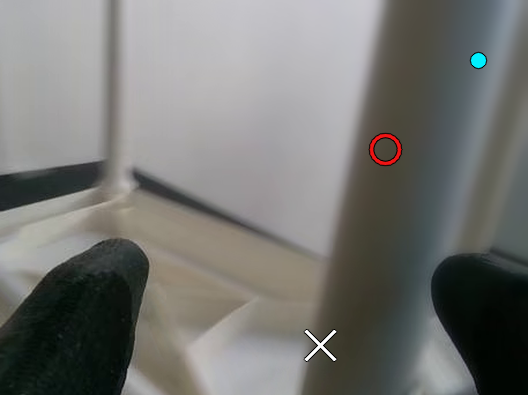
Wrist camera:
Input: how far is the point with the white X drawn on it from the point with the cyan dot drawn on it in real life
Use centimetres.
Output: Roughly 6.6 cm in a straight line.
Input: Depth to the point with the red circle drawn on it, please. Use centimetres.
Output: Roughly 9.0 cm.
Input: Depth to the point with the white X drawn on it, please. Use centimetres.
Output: I'd estimate 10.4 cm.
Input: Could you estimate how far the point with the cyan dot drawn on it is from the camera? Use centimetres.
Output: It's roughly 8.5 cm from the lens.
